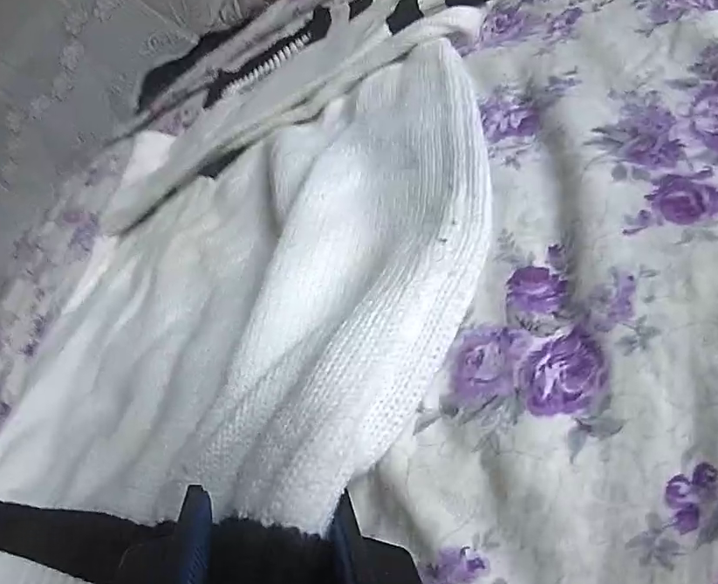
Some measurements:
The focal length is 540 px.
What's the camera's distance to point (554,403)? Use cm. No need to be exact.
Maybe 10 cm.
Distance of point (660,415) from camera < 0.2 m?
yes
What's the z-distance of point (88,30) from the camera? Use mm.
Looks like 714 mm.
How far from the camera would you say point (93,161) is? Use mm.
It's about 717 mm away.
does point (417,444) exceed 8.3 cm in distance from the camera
yes
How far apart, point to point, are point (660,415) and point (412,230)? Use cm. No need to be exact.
roughly 9 cm
